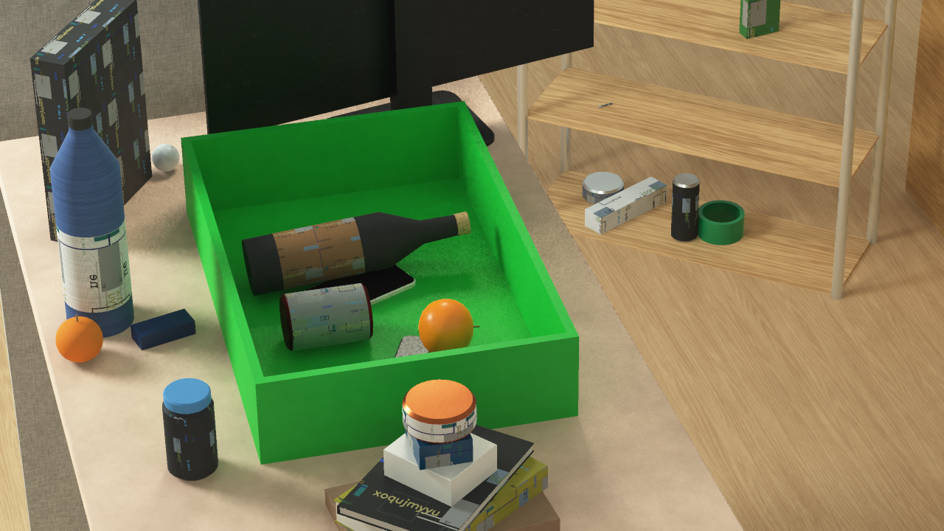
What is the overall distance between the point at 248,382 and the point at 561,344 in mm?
385

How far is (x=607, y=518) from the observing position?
3.208 metres

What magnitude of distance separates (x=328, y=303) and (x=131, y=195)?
1.596 ft

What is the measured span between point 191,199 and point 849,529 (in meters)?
1.509

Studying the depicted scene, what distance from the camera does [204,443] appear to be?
3248mm

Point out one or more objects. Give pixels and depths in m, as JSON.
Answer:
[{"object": "can", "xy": [326, 316], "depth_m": 3.462}, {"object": "jar", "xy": [189, 429], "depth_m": 3.229}]

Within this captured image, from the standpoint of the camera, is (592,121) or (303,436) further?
(592,121)

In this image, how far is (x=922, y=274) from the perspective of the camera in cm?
532.5

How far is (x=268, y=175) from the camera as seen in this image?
3.779 m

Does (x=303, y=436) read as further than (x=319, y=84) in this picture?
No

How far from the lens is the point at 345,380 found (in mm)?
3266

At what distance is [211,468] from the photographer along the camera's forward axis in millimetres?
3275

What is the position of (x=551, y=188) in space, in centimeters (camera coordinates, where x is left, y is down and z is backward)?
(-16.3, -15.9, -560.2)

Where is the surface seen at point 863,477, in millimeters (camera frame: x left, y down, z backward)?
(-690, 373, -4783)

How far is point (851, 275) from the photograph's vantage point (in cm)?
532.5

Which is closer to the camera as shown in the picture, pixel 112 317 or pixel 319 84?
pixel 112 317

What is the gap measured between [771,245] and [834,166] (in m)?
0.283

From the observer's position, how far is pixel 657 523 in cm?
320.0
